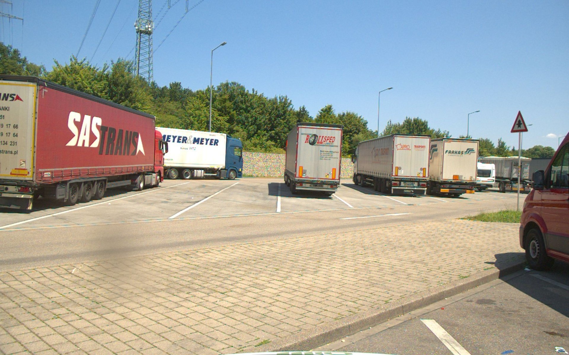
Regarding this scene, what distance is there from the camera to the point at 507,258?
849 centimetres

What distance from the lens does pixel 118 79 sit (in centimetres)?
4476

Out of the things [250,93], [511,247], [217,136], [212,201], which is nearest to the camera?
[511,247]

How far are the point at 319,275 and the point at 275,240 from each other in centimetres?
287

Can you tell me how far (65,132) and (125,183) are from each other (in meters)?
7.05

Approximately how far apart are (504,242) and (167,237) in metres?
7.44

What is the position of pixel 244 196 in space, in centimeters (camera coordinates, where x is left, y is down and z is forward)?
(239, 112, 2553)

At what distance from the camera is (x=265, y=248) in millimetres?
8727

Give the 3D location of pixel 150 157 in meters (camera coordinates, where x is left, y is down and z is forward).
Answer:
(7.91, -0.95, 27.43)

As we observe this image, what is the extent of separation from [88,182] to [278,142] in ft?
135

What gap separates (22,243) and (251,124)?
4961 cm

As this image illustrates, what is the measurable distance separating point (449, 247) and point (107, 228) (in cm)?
849

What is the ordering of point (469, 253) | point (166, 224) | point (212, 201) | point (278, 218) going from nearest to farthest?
point (469, 253)
point (166, 224)
point (278, 218)
point (212, 201)

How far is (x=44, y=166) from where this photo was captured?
15136 mm

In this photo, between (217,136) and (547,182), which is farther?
(217,136)

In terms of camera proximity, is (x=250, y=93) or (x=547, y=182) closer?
(x=547, y=182)

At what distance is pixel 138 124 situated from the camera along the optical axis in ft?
81.2

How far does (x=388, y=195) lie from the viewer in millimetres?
32710

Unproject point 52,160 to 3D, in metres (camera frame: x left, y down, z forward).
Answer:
(7.78, -0.45, 15.76)

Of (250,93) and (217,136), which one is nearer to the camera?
(217,136)

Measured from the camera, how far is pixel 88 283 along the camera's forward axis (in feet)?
19.0

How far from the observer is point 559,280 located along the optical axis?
23.8 feet

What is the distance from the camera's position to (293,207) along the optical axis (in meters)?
20.8
